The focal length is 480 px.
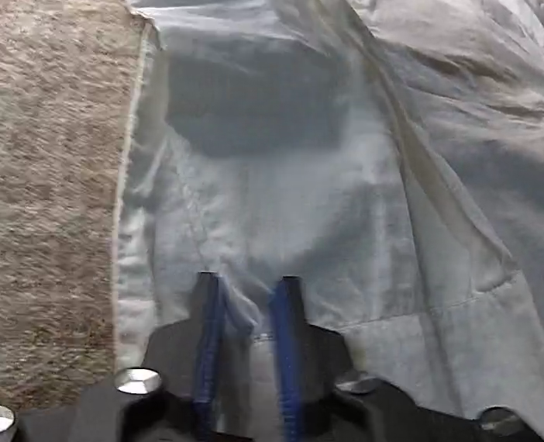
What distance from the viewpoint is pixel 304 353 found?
9.3 cm

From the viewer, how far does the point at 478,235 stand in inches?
6.67

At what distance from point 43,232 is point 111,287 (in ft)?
0.080

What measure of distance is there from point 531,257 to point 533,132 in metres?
0.093

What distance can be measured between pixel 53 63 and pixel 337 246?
11.5 cm

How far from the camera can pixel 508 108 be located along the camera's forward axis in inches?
10.02

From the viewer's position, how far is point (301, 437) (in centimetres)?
7.5

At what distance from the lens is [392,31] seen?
24.4cm

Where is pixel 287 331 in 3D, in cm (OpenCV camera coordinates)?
(0.4, 2.4, 10.2)

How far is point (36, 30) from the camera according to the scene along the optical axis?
15.3cm

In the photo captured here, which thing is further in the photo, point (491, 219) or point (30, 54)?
point (491, 219)

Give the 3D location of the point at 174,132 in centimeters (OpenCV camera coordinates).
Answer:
(-3.2, -2.9, 15.5)

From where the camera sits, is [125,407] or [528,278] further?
[528,278]

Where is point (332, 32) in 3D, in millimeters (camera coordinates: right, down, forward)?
(27, -82, 199)

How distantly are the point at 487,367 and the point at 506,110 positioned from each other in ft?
0.548

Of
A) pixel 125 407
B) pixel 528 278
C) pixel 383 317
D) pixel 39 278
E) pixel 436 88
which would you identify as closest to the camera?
pixel 125 407

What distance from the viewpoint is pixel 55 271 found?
117 millimetres

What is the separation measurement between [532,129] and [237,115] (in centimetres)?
18.8

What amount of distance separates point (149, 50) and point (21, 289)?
10.1 centimetres

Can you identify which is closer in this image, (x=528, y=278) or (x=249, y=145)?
(x=249, y=145)

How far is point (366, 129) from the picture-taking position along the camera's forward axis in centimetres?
17.9

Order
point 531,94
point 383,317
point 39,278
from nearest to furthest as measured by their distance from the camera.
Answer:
point 39,278 → point 383,317 → point 531,94

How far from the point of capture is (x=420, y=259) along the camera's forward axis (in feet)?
0.528
